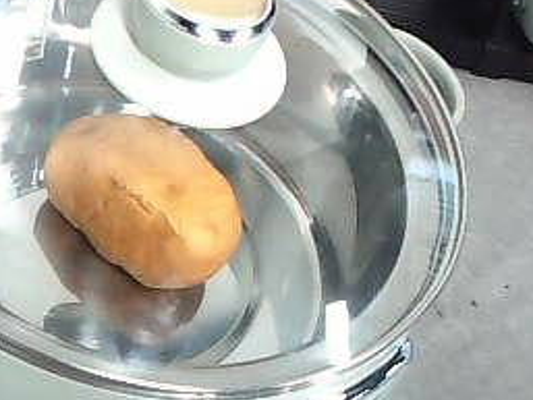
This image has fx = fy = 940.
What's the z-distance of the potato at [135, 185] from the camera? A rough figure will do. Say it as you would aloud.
fifteen inches
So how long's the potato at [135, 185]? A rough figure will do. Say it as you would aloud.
four inches
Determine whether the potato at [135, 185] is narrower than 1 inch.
no
